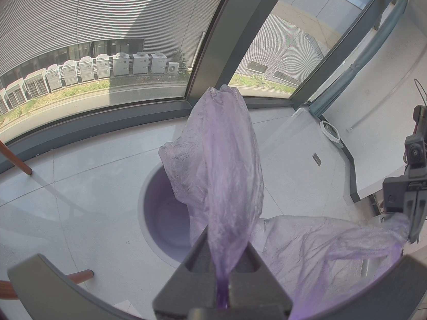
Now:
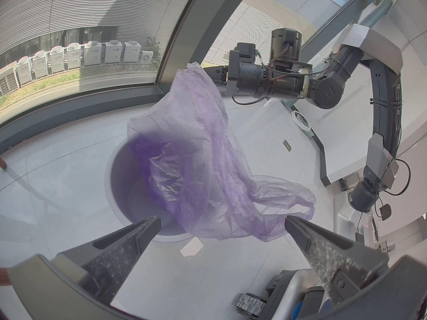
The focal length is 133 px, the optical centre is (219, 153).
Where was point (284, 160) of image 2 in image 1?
[314, 175]
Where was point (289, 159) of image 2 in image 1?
[319, 174]
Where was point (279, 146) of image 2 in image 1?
[308, 160]
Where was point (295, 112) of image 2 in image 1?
[324, 122]
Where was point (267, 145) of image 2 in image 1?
[296, 159]
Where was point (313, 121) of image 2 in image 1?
[342, 132]
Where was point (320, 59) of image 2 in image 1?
[347, 66]
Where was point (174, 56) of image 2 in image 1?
[204, 70]
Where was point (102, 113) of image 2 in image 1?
[132, 127]
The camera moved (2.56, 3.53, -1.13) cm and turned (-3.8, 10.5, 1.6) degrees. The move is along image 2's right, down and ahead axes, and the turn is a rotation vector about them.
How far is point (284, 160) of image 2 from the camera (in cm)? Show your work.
Same point in image 1: (314, 175)
Lens distortion: too large to triangulate
Depth ≈ 106.7 cm
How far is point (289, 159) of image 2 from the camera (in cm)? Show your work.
Same point in image 1: (319, 174)
Lens distortion: too large to triangulate
Depth ≈ 112.9 cm
